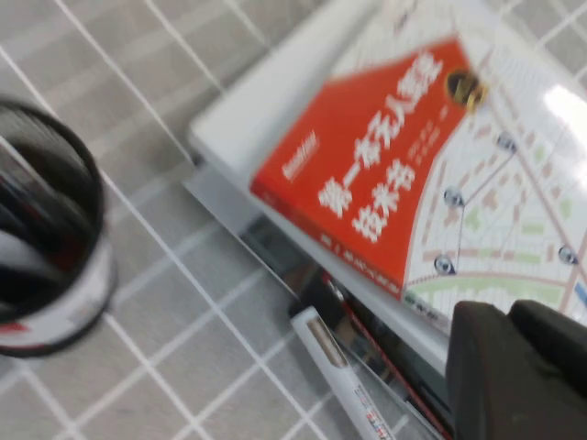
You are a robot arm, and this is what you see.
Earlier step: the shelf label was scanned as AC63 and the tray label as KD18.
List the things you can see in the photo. Books, a white marker, a black container, a tiled surface, a dark gripper part
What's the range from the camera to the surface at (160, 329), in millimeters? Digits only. 310
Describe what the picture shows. A white and red Chinese book lies on a gray tiled surface beside a white marker and a round black container, with a dark gripper part at the lower right.
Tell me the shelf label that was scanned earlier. The shelf label was AC63.
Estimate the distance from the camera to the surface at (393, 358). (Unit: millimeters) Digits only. 331
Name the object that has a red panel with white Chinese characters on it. It is a book with a white and red cover.
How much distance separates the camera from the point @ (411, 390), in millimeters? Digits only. 326
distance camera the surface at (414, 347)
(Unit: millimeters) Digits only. 308
